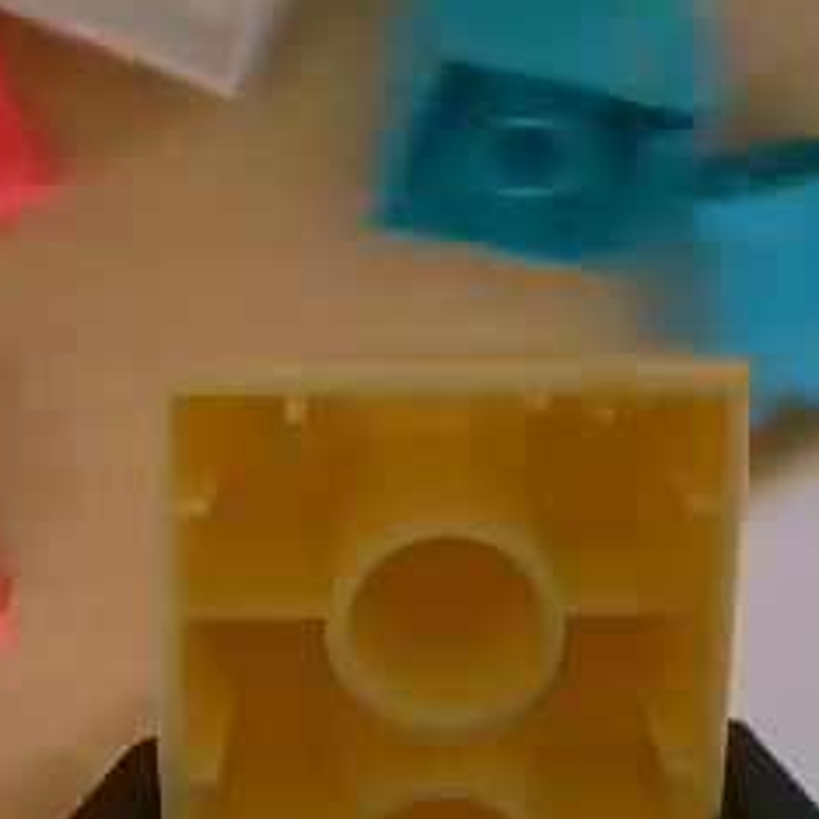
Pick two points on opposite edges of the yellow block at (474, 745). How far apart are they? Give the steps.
Physical span ~ 3.3 cm
Endpoints: (162, 745), (722, 745)
Span in the image = 722 - 162 = 560 px
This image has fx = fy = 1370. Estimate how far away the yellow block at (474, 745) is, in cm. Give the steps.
Distance from the camera = focal length * physical span / span in the image = 1370 * 3.3 / 560 = 8.1 cm
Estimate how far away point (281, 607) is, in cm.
7.8
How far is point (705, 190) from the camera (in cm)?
15.5
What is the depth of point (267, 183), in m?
0.17
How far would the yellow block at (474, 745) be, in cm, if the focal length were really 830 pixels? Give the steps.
Distance from the camera = focal length * physical span / span in the image = 830 * 3.3 / 560 = 4.9 cm
